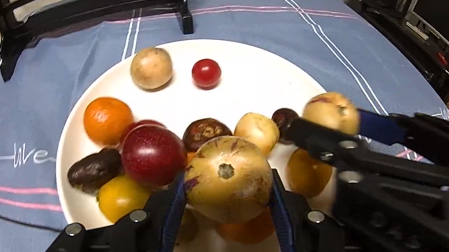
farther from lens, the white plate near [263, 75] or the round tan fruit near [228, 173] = white plate
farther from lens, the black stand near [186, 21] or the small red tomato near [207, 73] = black stand
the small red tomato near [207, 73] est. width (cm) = 3.0
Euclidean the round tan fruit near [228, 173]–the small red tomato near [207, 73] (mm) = 145
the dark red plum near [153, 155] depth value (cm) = 11.7
